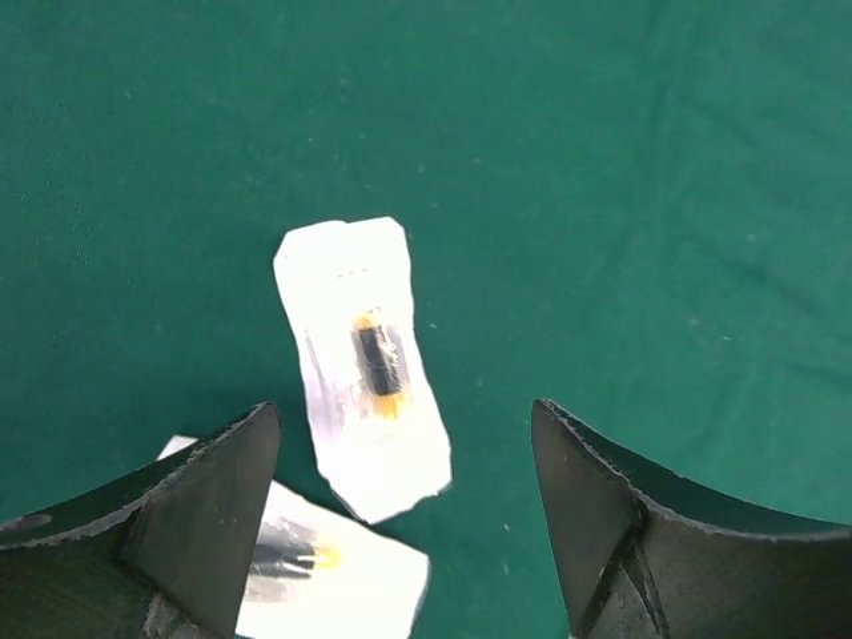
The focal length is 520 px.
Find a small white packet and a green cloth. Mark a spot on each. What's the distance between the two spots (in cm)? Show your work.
Small white packet: pixel (341, 273), depth: about 19.5 cm
Green cloth: pixel (617, 179), depth: about 24.8 cm
Difference across the image: about 13.3 cm
Depth difference = 24.8 - 19.5 = 5.3 cm
Total distance = sqrt(difference across the image^2 + depth difference^2) = sqrt(13.3^2 + 5.3^2) = 14.3 cm
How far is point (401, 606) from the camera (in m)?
0.203
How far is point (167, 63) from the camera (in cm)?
17.6
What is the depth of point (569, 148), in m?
0.238
